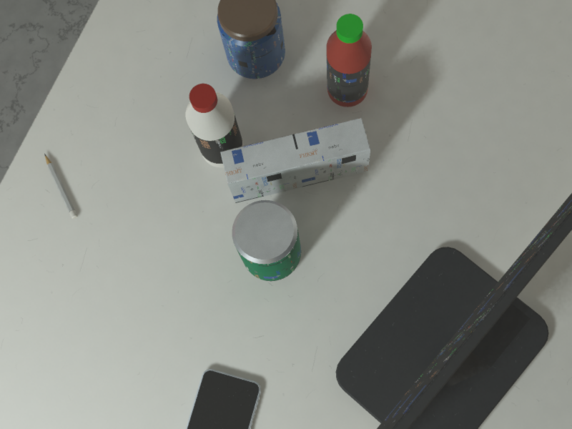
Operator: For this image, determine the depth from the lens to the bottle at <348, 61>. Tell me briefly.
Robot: Approximately 0.944 meters.
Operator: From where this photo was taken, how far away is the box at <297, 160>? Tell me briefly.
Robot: About 0.961 meters.
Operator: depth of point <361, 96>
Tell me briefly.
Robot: It's 1.044 meters away.
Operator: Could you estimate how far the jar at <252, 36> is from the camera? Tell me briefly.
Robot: About 0.970 meters.
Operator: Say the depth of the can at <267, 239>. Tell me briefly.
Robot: It's about 0.908 meters away.
